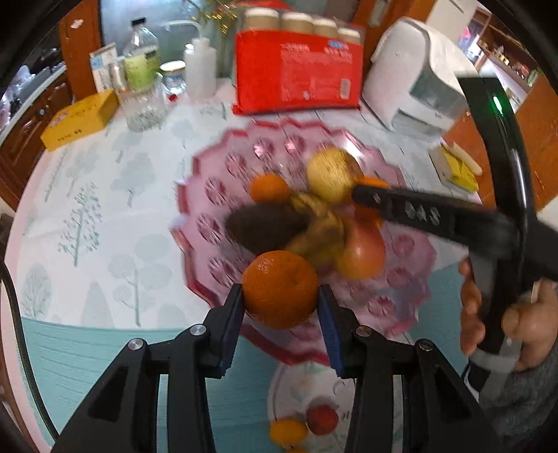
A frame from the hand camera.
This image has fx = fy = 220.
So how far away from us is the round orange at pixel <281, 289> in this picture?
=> 10.5 centimetres
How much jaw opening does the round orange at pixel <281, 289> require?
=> 4.1 centimetres
